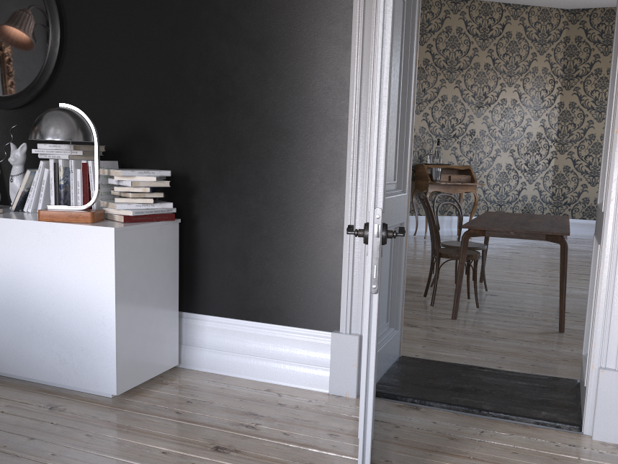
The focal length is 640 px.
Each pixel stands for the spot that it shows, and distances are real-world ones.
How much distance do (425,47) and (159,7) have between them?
25.1ft

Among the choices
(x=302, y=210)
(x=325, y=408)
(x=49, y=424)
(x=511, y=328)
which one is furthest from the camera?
(x=511, y=328)

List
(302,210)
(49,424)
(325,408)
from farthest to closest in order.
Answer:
1. (302,210)
2. (325,408)
3. (49,424)

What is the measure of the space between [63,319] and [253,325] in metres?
0.99

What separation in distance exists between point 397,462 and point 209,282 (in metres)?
1.54

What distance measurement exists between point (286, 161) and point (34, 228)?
133cm

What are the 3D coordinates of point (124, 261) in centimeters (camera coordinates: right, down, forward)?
(-91, 14, 315)

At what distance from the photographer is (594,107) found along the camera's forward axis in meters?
11.0

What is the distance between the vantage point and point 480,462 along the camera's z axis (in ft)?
8.72

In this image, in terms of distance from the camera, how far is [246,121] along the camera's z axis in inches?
137

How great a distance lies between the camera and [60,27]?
3.83 meters

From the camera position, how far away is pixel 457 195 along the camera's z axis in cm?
1099

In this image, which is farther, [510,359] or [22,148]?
[510,359]

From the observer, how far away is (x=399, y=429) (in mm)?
2971

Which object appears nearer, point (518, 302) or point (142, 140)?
point (142, 140)

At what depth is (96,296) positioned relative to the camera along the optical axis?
3140 millimetres

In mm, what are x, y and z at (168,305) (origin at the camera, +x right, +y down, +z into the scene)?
(-778, 405, 3528)

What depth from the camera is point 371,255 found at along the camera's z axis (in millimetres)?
2195

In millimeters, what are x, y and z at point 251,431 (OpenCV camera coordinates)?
(-262, 911, 2896)

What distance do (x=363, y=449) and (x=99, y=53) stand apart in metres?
2.75

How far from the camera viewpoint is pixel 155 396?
3280 mm

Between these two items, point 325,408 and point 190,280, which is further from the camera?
point 190,280

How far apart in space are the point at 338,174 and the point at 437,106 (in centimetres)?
787
